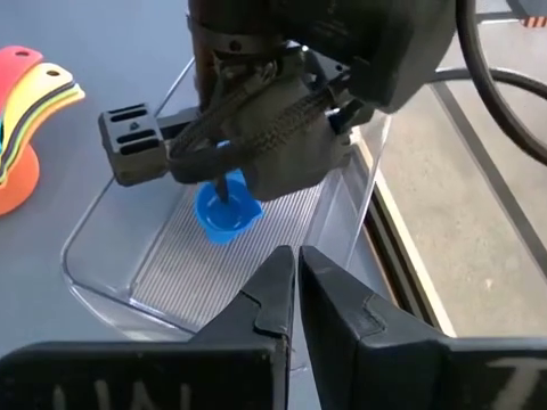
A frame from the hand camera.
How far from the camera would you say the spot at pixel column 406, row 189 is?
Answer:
It's 4.3 ft away.
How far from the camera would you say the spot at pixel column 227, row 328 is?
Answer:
It's 0.2 ft away.
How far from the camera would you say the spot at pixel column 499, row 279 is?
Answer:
It's 4.0 ft away.
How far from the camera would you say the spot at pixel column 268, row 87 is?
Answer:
It's 0.6 ft away.
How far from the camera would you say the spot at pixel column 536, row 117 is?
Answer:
It's 5.1 ft away.
